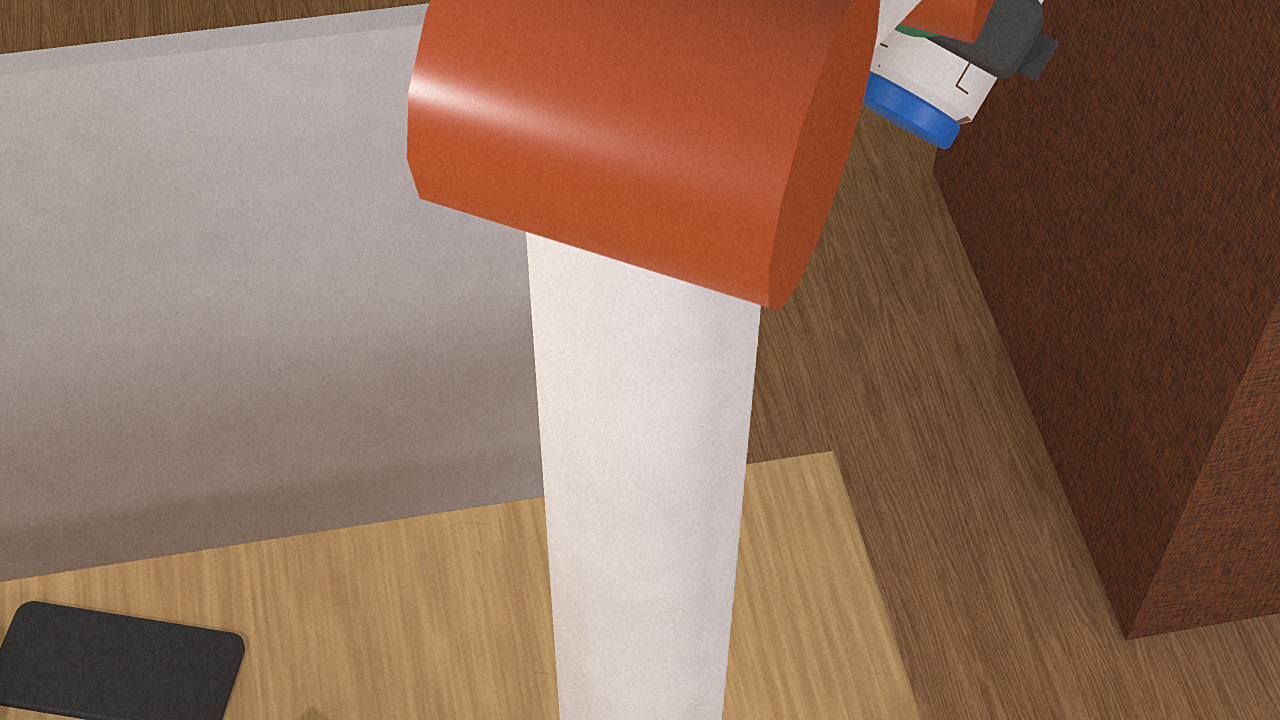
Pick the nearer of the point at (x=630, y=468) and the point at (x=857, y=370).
Should be the point at (x=630, y=468).
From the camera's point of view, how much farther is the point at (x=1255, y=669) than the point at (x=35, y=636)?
Close to 80.3 cm.
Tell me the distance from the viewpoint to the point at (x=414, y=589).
About 122.3 cm from the camera.
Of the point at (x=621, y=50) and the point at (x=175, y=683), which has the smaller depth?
The point at (x=621, y=50), by the look of it.
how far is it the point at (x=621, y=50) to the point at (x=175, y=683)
Straight line: 84.4 cm.
